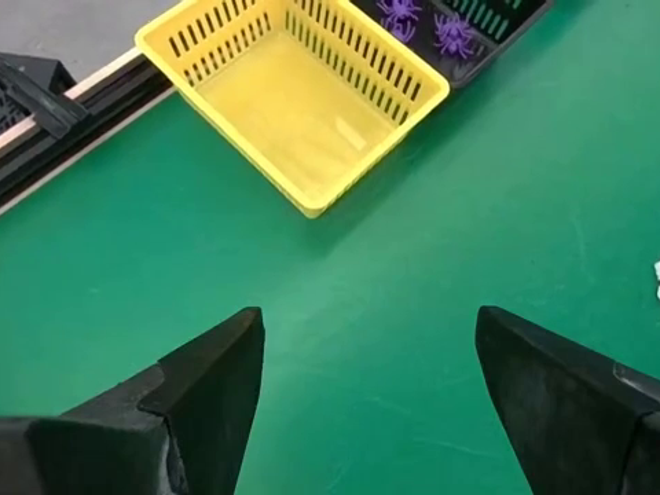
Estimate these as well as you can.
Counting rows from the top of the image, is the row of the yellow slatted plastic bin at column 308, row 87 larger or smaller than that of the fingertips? smaller
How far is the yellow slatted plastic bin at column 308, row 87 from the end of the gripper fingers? 238 mm
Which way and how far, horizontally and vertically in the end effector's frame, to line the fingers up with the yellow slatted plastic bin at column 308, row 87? left: 26 mm; up: 58 mm
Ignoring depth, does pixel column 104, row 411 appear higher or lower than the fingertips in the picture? lower
